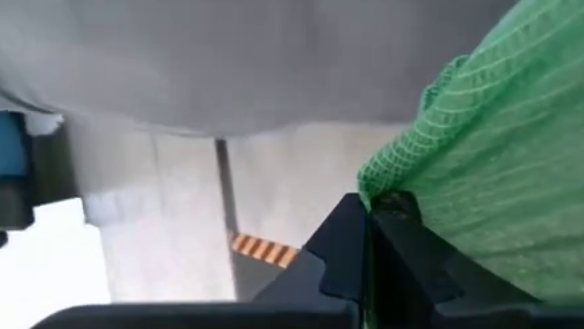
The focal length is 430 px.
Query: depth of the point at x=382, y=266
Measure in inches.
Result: Around 3.3 inches
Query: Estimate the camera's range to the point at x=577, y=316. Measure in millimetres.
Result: Around 34 millimetres
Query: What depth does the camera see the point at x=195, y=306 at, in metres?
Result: Around 0.037 metres
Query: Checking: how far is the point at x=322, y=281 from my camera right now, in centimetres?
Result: Around 6.5 centimetres
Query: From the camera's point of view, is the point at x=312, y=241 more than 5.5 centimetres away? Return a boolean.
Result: True
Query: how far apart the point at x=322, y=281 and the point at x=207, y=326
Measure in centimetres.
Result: Around 3.1 centimetres
